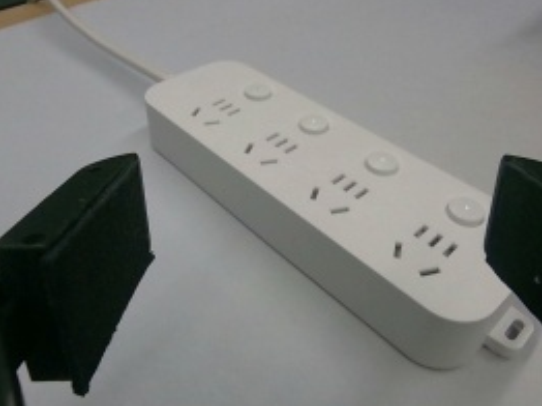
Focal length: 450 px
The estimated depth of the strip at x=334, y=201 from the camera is 18.6 centimeters.
